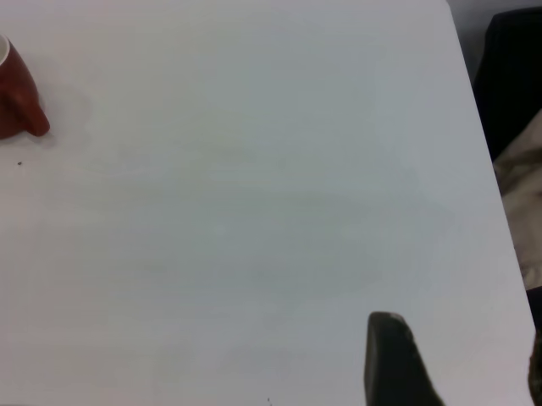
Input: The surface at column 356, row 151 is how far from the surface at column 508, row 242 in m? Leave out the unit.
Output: 0.181
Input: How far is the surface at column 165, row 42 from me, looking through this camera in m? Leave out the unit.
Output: 0.640
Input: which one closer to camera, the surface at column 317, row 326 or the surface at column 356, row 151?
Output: surface at column 317, row 326
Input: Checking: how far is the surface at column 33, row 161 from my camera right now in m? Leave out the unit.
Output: 0.541
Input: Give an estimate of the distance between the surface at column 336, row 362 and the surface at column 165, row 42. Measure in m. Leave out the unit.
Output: 0.430
